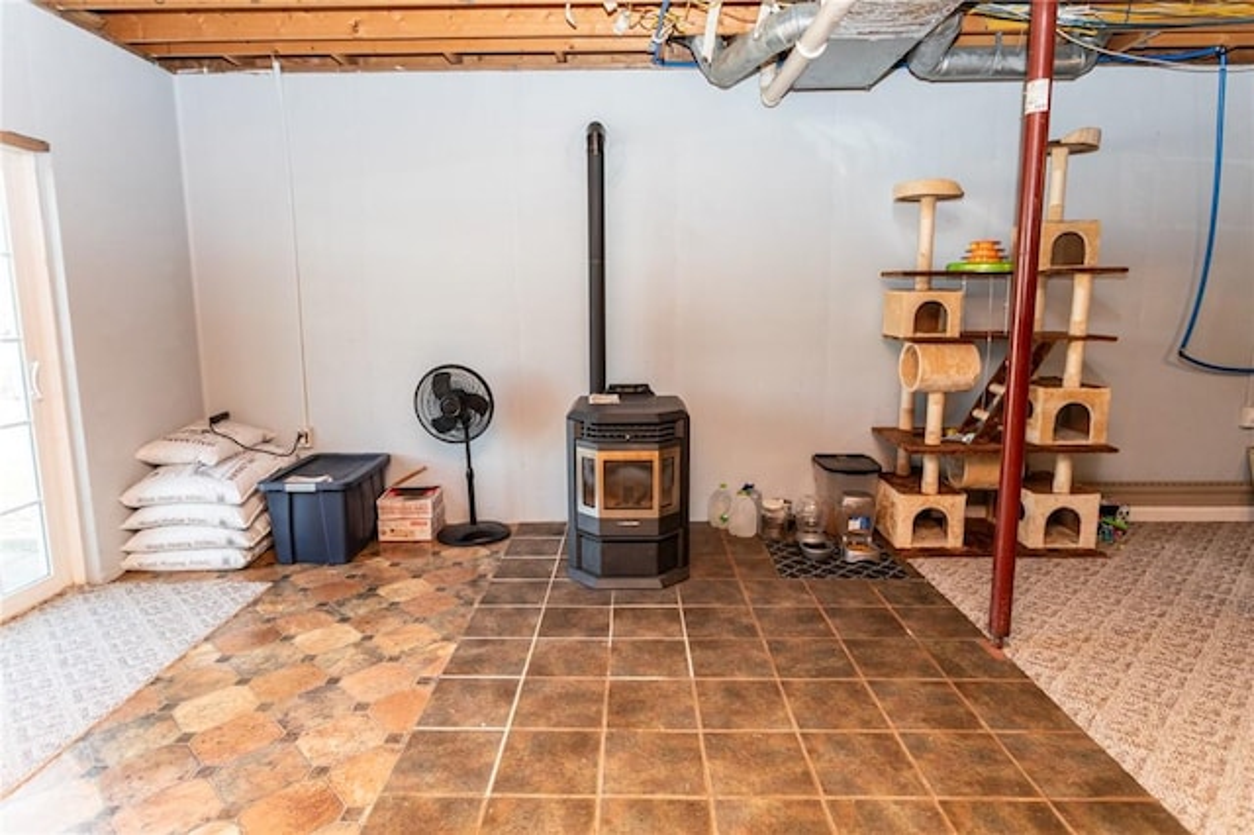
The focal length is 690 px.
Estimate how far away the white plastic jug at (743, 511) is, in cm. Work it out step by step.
Edges: (743, 490), (742, 537)
Real span ≈ 26.2 cm
Span in pixels = √((743 − 742)² + (537 − 490)²) = 47 px
Distance = focal length × real span ÷ span in pixels = 690 × 26.2 ÷ 47 = 384.6 cm
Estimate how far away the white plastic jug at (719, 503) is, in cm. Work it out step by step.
Edges: (722, 483), (715, 528)
Real span ≈ 26.2 cm
Span in pixels = √((722 − 715)² + (528 − 483)²) = 46 px
Distance = focal length × real span ÷ span in pixels = 690 × 26.2 ÷ 46 = 393.0 cm
